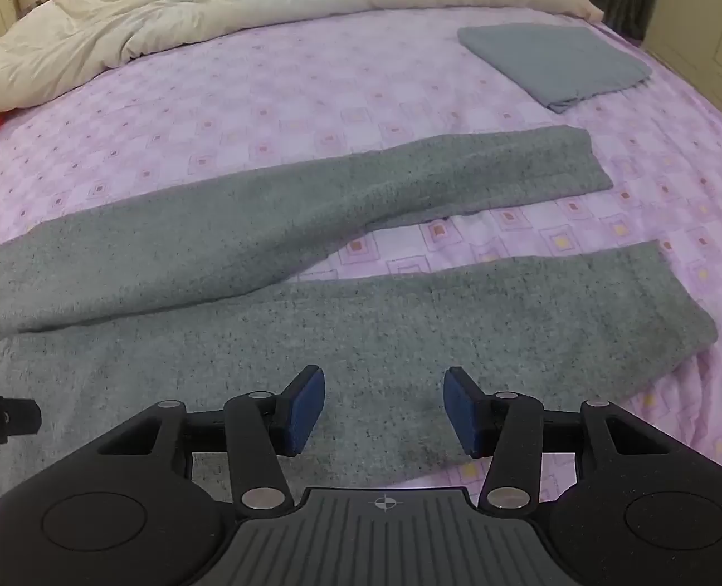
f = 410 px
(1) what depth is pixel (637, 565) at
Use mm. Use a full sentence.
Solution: The depth of pixel (637, 565) is 37mm.
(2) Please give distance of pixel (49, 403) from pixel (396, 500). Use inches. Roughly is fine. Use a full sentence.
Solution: In the real scene, pixel (49, 403) and pixel (396, 500) are separated by 16in, point to point.
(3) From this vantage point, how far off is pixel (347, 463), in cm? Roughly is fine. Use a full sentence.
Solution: Pixel (347, 463) sits 27cm from the camera.
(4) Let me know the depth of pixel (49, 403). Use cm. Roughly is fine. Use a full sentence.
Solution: The range from the camera to pixel (49, 403) is 31cm.
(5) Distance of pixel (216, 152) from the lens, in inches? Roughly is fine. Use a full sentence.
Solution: Measured from the camera, pixel (216, 152) is 19in away.
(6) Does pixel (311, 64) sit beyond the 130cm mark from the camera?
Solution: no
